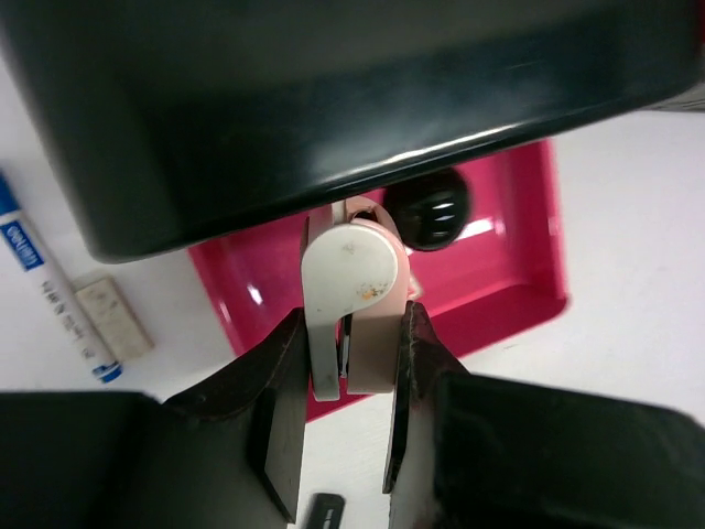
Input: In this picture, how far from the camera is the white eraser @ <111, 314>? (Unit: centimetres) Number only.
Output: 25.9
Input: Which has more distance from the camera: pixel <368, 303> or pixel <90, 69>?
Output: pixel <368, 303>
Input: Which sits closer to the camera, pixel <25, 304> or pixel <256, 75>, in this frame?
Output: pixel <256, 75>
